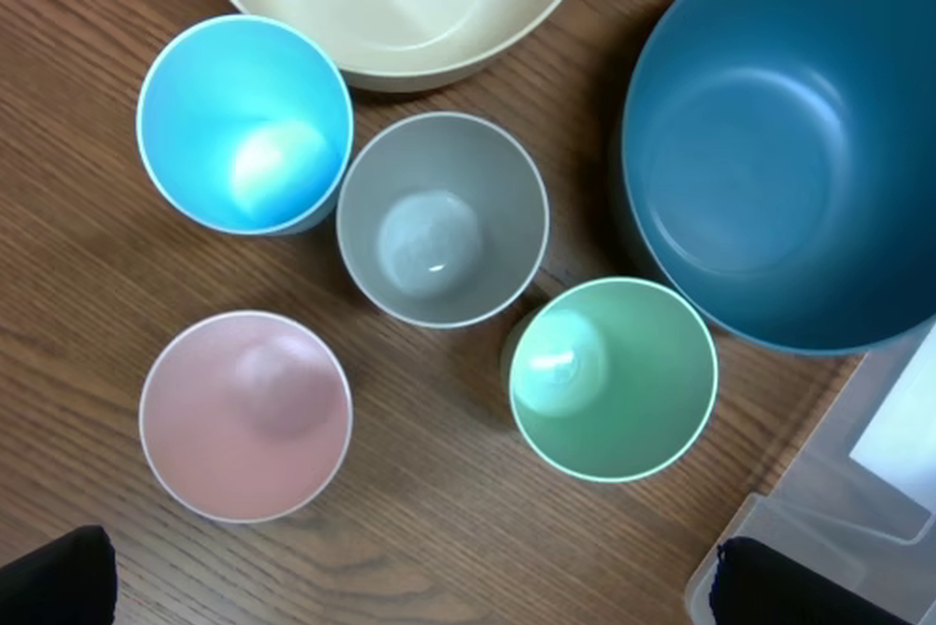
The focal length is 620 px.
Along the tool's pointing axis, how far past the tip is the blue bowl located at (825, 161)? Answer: 0.247 m from the fingertips.
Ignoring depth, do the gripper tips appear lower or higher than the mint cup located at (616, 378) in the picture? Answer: In the picture, the gripper tips appear lower than the mint cup located at (616, 378).
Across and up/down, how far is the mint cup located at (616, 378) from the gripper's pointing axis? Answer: Go 0.095 m right and 0.075 m down.
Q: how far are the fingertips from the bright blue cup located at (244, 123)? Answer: approx 0.246 m
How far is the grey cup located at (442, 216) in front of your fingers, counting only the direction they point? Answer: Something like 0.226 m.
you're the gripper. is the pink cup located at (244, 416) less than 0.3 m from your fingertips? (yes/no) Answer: Yes
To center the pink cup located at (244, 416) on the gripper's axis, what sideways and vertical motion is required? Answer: It's 0.084 m left and 0.088 m down in the gripper's frame.
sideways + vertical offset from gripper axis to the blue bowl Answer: Slide 0.205 m right and 0.019 m up.
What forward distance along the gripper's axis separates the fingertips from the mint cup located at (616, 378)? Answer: 0.190 m.
